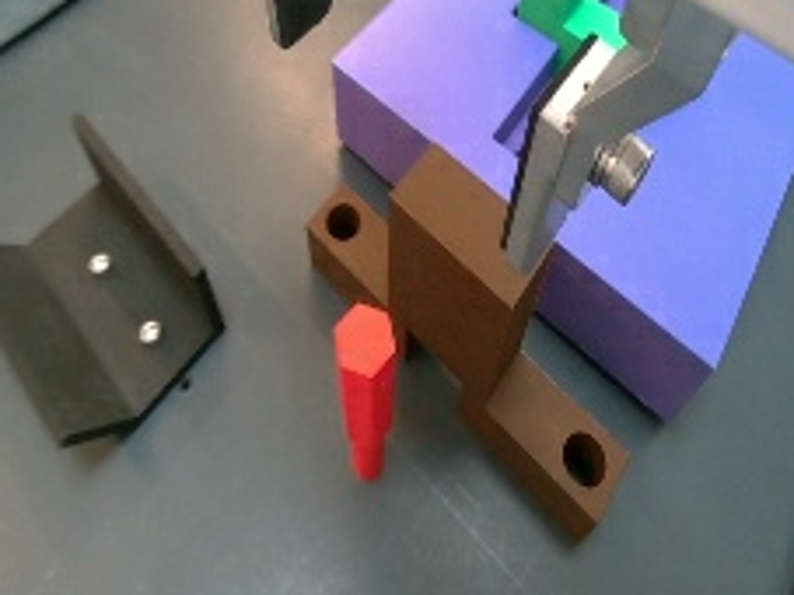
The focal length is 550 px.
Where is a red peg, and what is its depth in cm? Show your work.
Location: (365, 337)
Endpoints: (341, 392), (393, 392)
Span in pixels = 393 - 341 = 52 px
True span ≈ 2.0 cm
Depth = focal length · true span / span in pixels = 550 · 2.0 / 52 = 21.2 cm
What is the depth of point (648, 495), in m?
0.27
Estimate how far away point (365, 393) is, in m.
0.20
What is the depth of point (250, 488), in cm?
26.9
